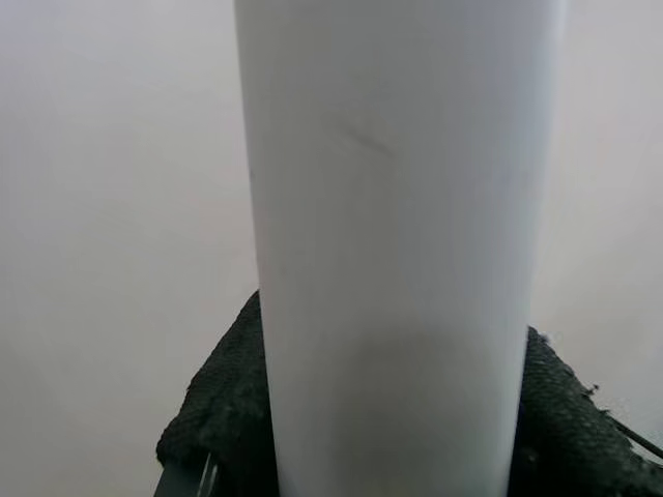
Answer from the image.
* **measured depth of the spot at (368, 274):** 6.3 centimetres
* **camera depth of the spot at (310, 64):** 5.6 centimetres
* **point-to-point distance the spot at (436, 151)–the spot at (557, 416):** 4.2 centimetres
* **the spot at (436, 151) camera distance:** 5.8 centimetres
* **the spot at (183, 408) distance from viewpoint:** 6.2 centimetres
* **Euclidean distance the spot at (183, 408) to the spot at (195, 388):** 0.3 centimetres
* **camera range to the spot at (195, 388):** 6.4 centimetres
